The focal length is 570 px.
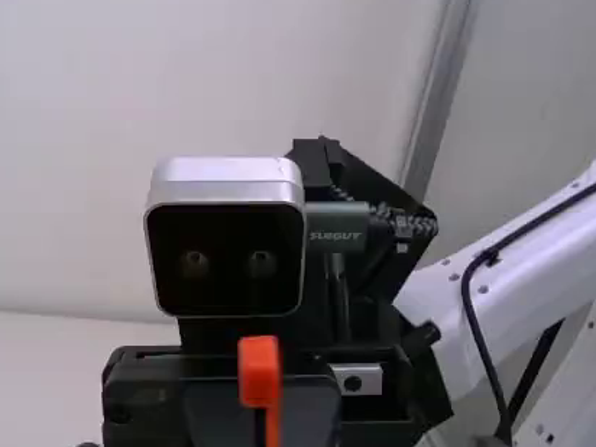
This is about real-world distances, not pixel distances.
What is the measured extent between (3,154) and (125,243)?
0.706 feet

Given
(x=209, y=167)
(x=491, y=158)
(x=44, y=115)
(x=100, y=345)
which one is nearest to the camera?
(x=209, y=167)

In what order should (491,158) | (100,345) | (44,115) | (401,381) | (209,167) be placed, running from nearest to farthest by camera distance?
(209,167), (401,381), (44,115), (100,345), (491,158)

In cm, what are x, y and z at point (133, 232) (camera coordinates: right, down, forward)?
(-25.8, 1.4, 88.3)

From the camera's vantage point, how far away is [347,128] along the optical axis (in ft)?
2.887

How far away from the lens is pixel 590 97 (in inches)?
35.24

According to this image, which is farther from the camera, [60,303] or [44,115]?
[60,303]

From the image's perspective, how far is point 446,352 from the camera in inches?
11.45

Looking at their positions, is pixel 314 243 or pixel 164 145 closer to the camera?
pixel 314 243

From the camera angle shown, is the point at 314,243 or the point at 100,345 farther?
the point at 100,345

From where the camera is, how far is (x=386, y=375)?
0.190 m

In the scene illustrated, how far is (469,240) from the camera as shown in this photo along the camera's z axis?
95.3 centimetres

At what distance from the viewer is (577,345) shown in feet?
1.346

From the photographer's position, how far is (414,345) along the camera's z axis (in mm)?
285

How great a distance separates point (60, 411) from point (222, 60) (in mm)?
522

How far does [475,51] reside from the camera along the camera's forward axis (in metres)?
0.837

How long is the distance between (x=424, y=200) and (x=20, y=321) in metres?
0.667

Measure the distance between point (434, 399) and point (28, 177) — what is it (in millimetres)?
723

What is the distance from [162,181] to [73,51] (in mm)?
713

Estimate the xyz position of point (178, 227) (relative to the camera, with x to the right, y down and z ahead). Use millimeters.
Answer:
(-31, 1, 149)

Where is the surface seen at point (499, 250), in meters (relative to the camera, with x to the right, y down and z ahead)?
(0.116, 0.016, 0.328)

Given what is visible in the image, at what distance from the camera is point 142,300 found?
3.039ft

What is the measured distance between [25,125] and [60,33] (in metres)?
0.137
